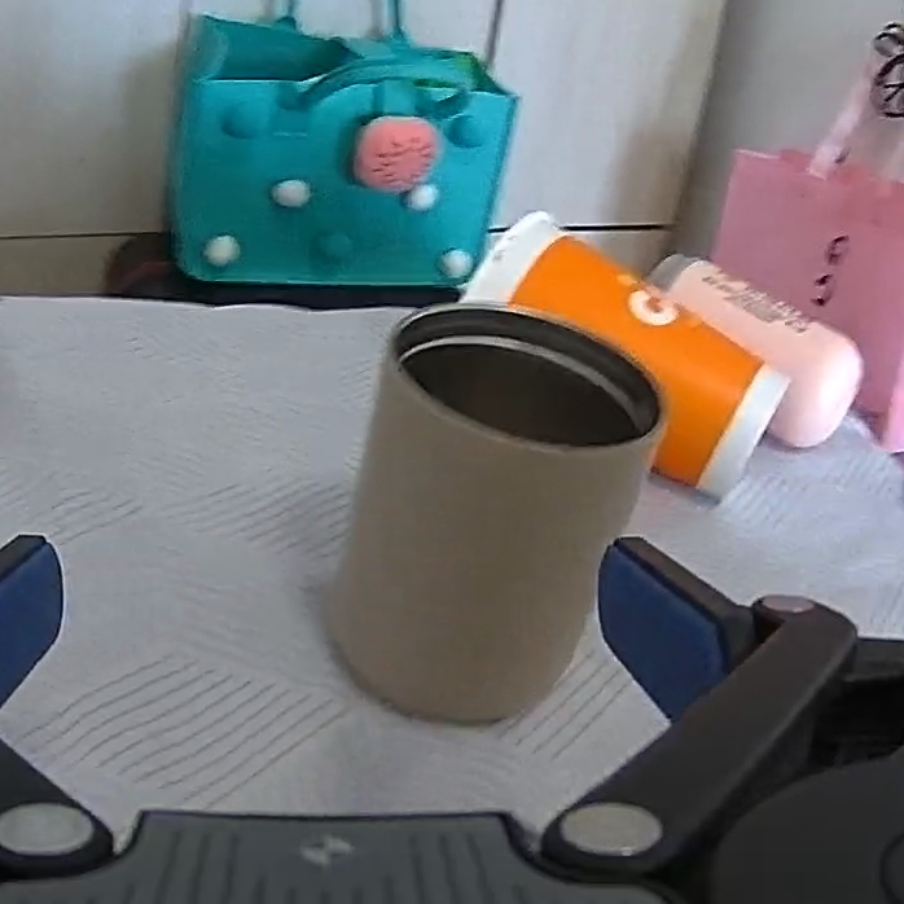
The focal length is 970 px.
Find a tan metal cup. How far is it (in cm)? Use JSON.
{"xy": [491, 517], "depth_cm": 22.1}
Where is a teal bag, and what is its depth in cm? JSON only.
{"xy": [342, 167], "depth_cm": 82.2}
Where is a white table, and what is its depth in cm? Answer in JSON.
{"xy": [154, 459], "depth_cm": 35.6}
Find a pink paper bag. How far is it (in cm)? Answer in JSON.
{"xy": [841, 277], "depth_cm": 91.0}
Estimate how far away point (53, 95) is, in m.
0.903
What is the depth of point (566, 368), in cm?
26.7
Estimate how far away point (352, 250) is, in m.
0.874
